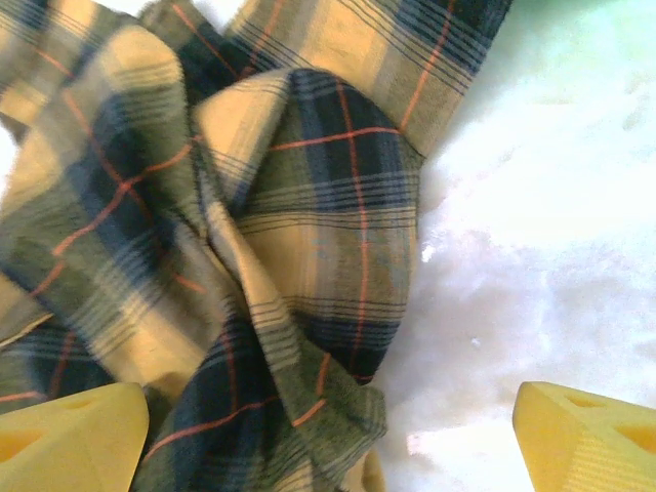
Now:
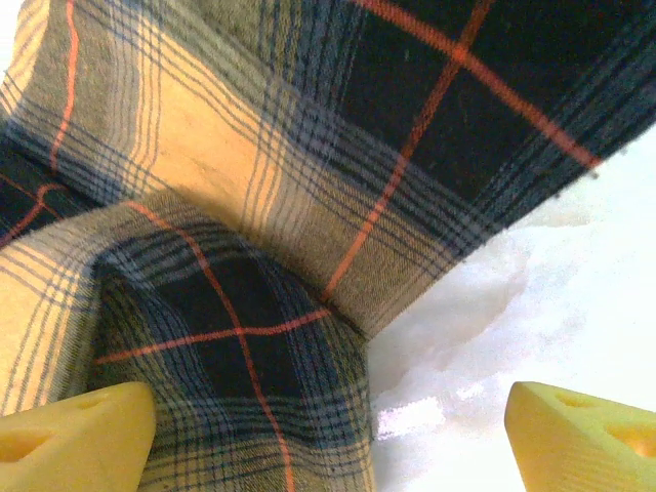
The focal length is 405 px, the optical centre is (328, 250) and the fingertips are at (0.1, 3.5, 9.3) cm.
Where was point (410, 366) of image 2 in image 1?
[447, 195]
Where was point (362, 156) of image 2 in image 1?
[429, 20]
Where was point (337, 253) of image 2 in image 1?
[410, 91]
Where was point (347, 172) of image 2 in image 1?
[422, 32]
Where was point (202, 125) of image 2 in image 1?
[346, 26]
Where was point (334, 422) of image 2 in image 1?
[396, 191]
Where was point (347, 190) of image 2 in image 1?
[421, 43]
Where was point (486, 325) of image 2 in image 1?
[497, 168]
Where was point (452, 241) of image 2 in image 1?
[470, 63]
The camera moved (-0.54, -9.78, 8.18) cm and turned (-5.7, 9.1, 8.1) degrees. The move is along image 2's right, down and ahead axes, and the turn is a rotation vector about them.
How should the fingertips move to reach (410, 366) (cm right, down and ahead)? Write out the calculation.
Same point in image 1: (447, 195)
Lens distortion: small
With the camera's turn undone = (447, 195) rotated by (5.7, -9.1, -8.1) degrees = (370, 144)
Parallax in y = 144 - 366 = -222 px
Pixels from centre = 144 - 250 = -106 px
Depth = (focal length * move down - pixels from centre * move ahead) / parallax = (405 * (-9.78) - (-106) * 8.18) / (-222) = (-3960.9 - (-867.08)) / (-222) = -3093.82 / (-222) = 13.9 cm
Right of the camera = (x - centre x) * depth / focal length = (410 - 328) * 13.9 / 405 = 2.8 cm
Down from the camera = (y - centre y) * depth / focal length = (366 - 250) * 13.9 / 405 = 4.0 cm
From the fingertips = (right, down, depth) - fingertips = (2.8, 4.0, 13.9) - (0.1, 3.5, 9.3) = (2.7, 0.5, 4.6) cm
Would closing now pinch that exact spot? no
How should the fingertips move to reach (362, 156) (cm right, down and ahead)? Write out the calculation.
Same point in image 1: (429, 20)
Lens distortion: small
With the camera's turn undone = (429, 20) rotated by (5.7, -9.1, -8.1) degrees = (330, -39)
Parallax in y = -39 - 156 = -195 px
Pixels from centre = -39 - 250 = -289 px
Depth = (focal length * move down - pixels from centre * move ahead) / parallax = (405 * (-9.78) - (-289) * 8.18) / (-195) = (-3960.9 - (-2364.02)) / (-195) = -1596.88 / (-195) = 8.2 cm
Right of the camera = (x - centre x) * depth / focal length = (362 - 328) * 8.2 / 405 = 0.7 cm
Down from the camera = (y - centre y) * depth / focal length = (156 - 250) * 8.2 / 405 = -1.9 cm
From the fingertips = (right, down, depth) - fingertips = (0.7, -1.9, 8.2) - (0.1, 3.5, 9.3) = (0.6, -5.4, -1.1) cm
Would closing now pinch that exact spot? no
